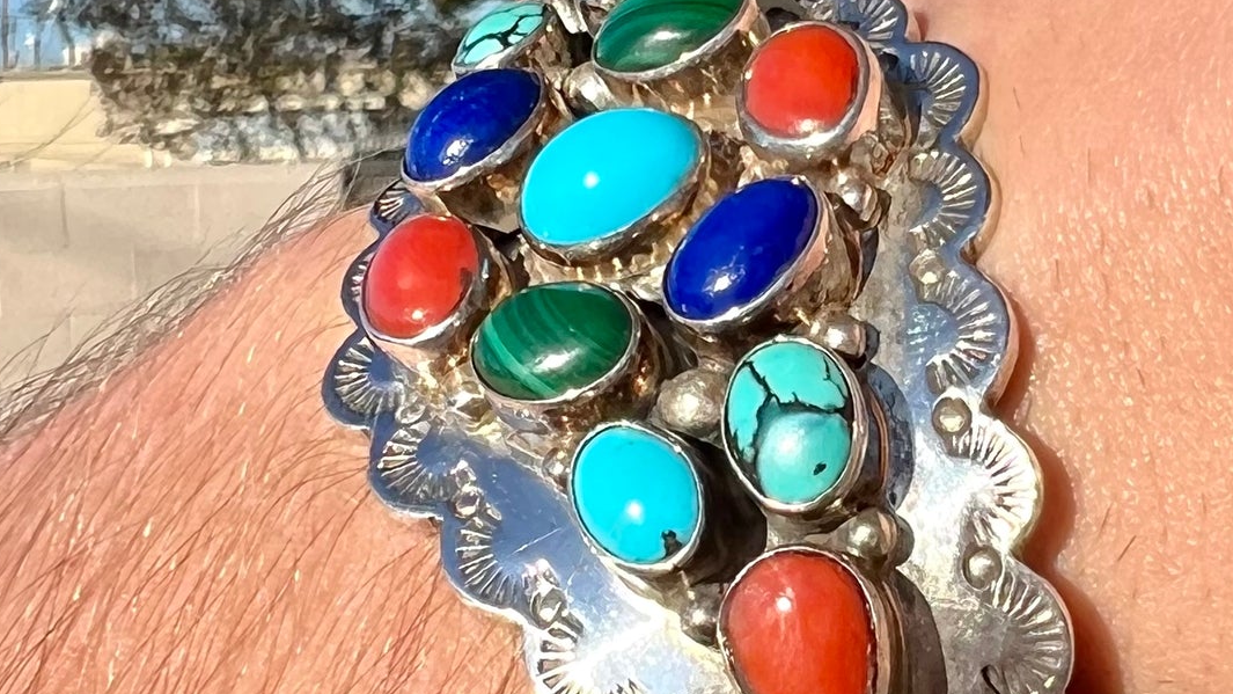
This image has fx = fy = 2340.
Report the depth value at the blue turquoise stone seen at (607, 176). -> 147 millimetres
